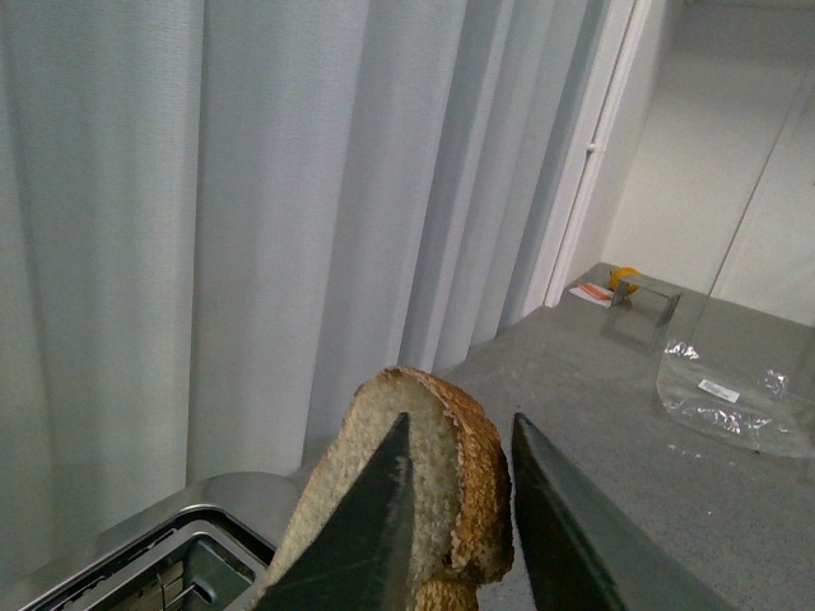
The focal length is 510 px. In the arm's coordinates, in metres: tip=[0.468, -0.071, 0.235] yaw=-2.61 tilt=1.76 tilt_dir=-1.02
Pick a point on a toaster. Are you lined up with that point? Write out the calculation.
Toaster: pixel (180, 560)
Where the gripper would land if lowered straight down: (447, 425)
Offset right in the picture ≈ -0.099 m
Offset up in the picture ≈ 0.092 m (as if seen from straight overhead; perspective puts the point's pixel below the landing spot)
Picture right, in the arm's axes = (cos(yaw), sin(yaw)) = (cos(-2.61), sin(-2.61)) = (-0.862, -0.507)
Picture up, in the arm's axes = (-sin(yaw), cos(yaw)) = (0.507, -0.862)
Move = offset right × picture right + offset up × picture up = -0.099 × (-0.862, -0.507) + 0.092 × (0.507, -0.862) = (0.132, -0.029) m
New position = tip + move = (0.468, -0.071) + (0.132, -0.029) = (0.600, -0.100) m
Length of the move = √(0.132² + (-0.029)²) = 0.135 m
Lined up (within 0.02 m)? 0.135 ≥ 0.02, so no
